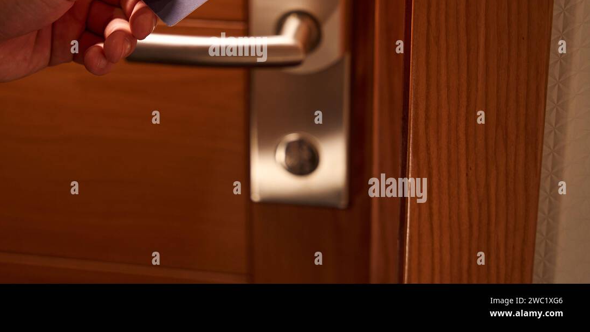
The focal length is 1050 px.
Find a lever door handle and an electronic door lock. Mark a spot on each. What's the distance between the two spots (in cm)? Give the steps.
Lever door handle: at (200, 47), depth ≈ 73.4 cm
Electronic door lock: at (291, 41), depth ≈ 73.0 cm
Offset across the image ≈ 6.3 cm
Depth offset = 73.4 - 73.0 = 0.4 cm
Total distance = sqrt(offset across the image^2 + depth offset^2) = sqrt(6.3^2 + 0.4^2) = 6.3 cm
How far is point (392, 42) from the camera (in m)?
0.741
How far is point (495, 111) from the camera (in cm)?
57.8
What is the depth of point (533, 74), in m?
0.569
